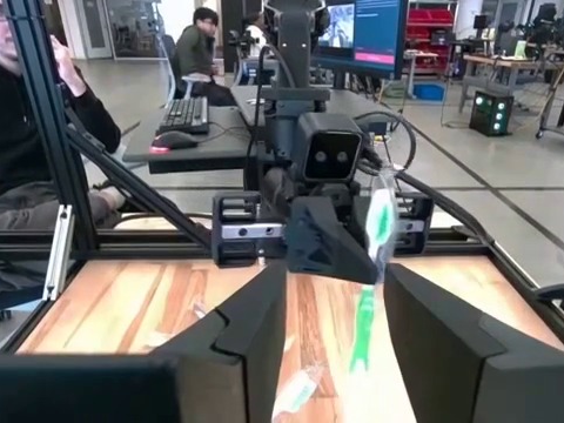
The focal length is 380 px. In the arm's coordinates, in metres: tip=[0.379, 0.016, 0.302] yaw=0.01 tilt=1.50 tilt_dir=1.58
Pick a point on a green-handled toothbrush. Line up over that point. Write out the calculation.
Green-handled toothbrush: pixel (374, 254)
Where the gripper would land: below the image
Error right in the image ≈ 0.035 m
Error up in the image ≈ 0.107 m
Image right, in the arm's axes = (cos(yaw), sin(yaw)) = (cos(0.01), sin(0.01)) = (1.000, 0.010)
Image up, in the arm's axes = (-sin(yaw), cos(yaw)) = (-0.010, 1.000)
Move = error right × image right + error up × image up = 0.035 × (1.000, 0.010) + 0.107 × (-0.010, 1.000) = (0.034, 0.107) m
Goal = tip + move = (0.379, 0.016) + (0.034, 0.107) = (0.413, 0.123) m
Distance to move = √(0.034² + 0.107²) = 0.112 m
Lined up before the move (within 0.02 m)? 0.112 ≥ 0.02, so no
